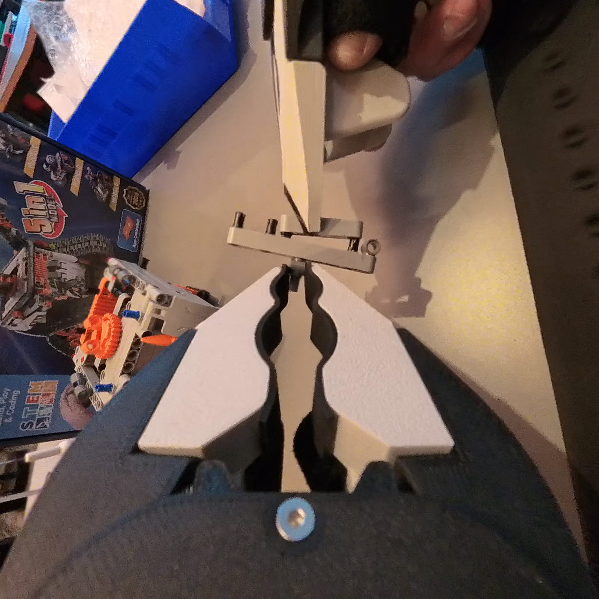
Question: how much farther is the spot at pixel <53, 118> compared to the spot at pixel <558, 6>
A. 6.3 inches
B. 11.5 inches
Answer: B.

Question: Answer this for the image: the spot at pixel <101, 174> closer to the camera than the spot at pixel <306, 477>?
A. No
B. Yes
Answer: A.

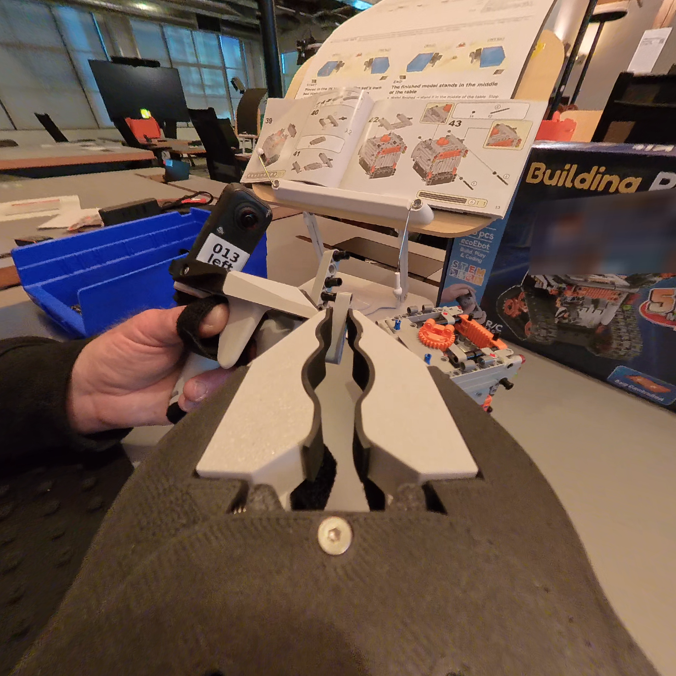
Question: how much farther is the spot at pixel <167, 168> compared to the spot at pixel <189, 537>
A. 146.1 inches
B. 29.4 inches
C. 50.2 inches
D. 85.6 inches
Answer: C.

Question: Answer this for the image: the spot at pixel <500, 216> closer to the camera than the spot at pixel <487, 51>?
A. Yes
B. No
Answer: A.

